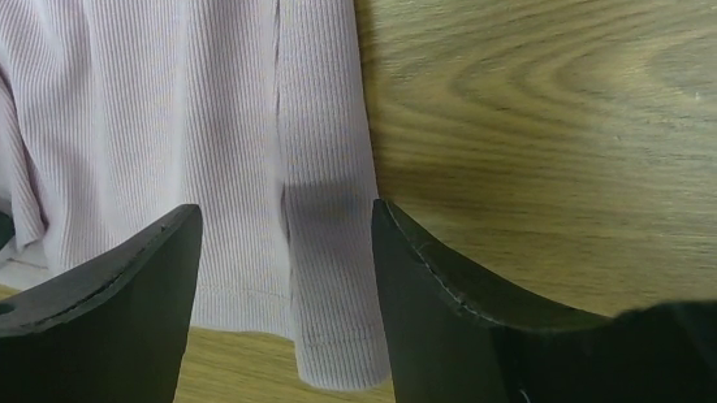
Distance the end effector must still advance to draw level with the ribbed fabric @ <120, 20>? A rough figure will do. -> ~78 mm
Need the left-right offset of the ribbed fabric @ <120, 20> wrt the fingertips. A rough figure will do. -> left 62 mm
